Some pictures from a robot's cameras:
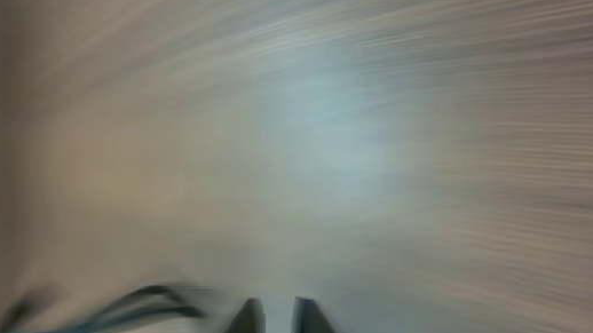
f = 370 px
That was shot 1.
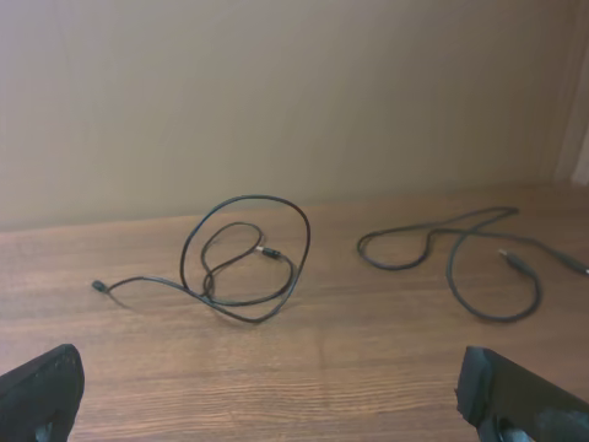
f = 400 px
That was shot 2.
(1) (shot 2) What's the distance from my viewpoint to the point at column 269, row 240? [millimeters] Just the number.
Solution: 532
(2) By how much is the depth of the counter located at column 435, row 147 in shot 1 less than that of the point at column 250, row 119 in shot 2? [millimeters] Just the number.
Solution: 403
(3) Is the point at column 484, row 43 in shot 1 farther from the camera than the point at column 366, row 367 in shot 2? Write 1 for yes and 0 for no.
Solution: 0
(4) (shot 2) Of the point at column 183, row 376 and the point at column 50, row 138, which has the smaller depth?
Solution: point at column 183, row 376
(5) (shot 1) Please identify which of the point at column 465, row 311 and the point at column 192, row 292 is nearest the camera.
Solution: point at column 465, row 311
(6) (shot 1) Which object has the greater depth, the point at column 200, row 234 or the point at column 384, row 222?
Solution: point at column 200, row 234
